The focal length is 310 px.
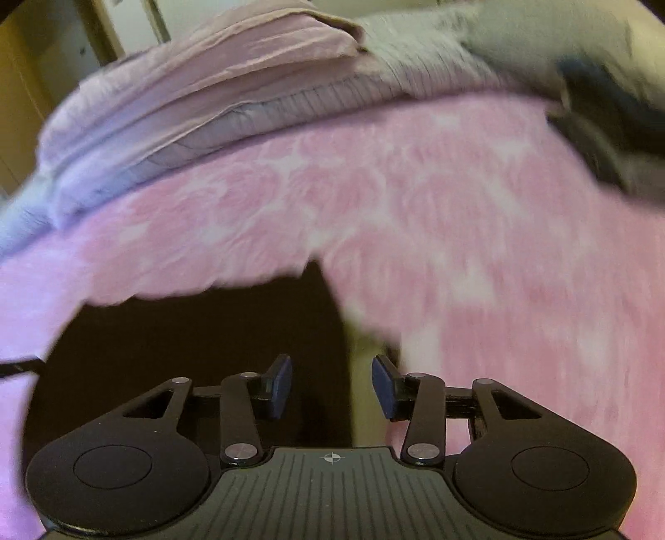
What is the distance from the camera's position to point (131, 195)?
52.2 cm

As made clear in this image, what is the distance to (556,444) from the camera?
0.047 metres

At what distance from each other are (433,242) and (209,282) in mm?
228

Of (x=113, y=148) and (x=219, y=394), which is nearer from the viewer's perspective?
(x=219, y=394)

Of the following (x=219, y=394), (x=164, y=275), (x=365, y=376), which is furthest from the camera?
(x=164, y=275)

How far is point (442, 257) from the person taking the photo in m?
0.264

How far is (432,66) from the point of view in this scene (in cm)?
46.4

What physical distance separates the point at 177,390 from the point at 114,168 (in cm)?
68.2

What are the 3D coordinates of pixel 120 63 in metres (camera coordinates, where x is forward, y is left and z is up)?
(0.394, 0.415, 0.439)

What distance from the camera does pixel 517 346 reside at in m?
0.195

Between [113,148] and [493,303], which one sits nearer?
[493,303]

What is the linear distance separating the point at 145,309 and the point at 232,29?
1.568 ft

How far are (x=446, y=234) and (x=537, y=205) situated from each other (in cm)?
12.6

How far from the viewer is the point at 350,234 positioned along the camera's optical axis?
12.06 inches

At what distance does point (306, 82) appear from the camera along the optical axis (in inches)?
18.90

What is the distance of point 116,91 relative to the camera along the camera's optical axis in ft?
1.377

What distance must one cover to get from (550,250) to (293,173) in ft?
1.096

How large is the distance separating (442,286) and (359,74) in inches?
17.80

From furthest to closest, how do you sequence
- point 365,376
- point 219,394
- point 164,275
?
point 164,275 > point 365,376 > point 219,394

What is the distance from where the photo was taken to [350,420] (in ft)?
0.581

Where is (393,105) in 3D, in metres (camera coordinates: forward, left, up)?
(0.487, -0.127, 0.321)

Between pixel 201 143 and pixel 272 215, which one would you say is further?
pixel 201 143

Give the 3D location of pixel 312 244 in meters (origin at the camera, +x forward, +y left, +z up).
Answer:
(0.309, 0.013, 0.036)
